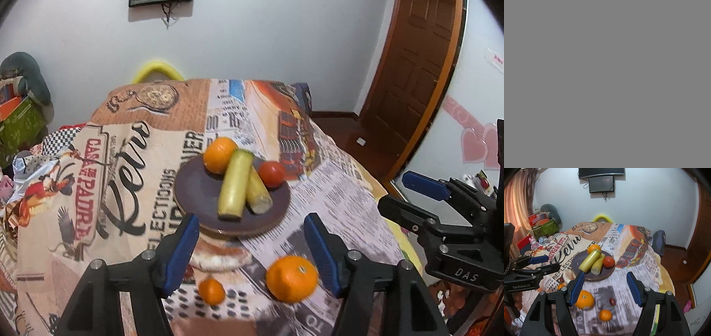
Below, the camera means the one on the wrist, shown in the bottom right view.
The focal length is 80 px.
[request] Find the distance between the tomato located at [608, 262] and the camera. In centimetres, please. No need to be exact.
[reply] ~32 centimetres.
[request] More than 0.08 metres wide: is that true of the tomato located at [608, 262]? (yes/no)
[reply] No.
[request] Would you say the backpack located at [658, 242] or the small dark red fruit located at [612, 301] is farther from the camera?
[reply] The backpack.
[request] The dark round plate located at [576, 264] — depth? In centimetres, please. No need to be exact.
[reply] ~34 centimetres.
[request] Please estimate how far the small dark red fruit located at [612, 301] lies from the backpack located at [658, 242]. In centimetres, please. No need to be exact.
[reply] ~131 centimetres.
